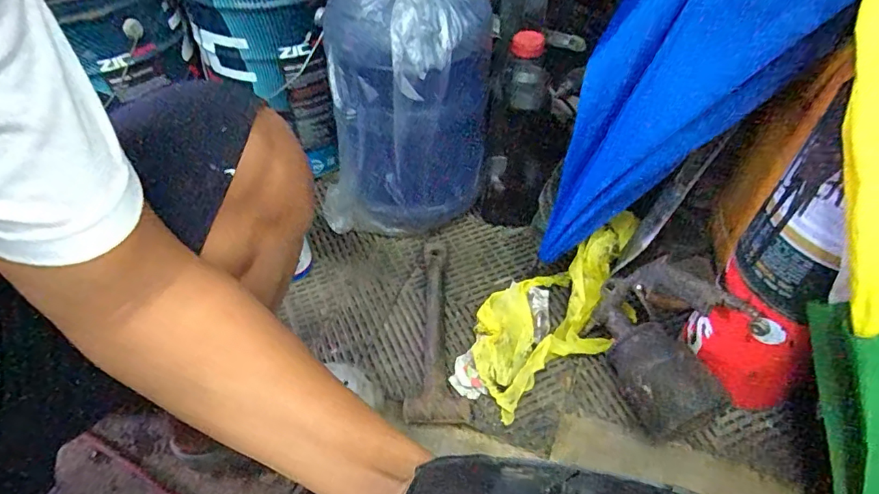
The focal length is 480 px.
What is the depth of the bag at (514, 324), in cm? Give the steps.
Endpoints: (470, 351), (638, 222)
Physical size ~ 33.4 cm
Size in pixels = sqrt((638 - 470)**2 + (351 - 222)**2) = 212 px
Depth = focal length * physical size / size in pixels = 480 * 33.4 / 212 = 75.6 cm
